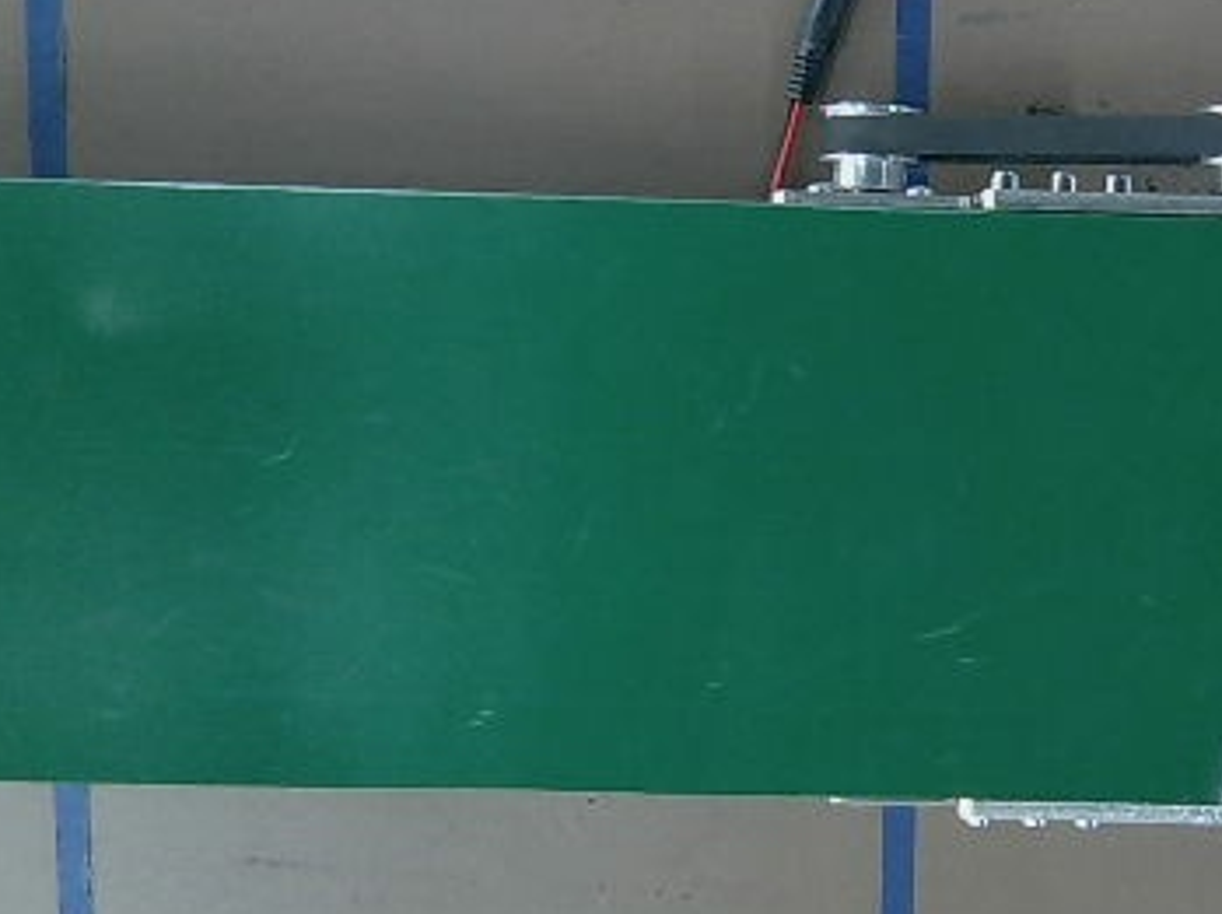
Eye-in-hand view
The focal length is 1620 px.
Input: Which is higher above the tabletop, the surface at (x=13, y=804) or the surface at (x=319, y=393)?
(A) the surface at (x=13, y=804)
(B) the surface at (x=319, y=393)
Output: B
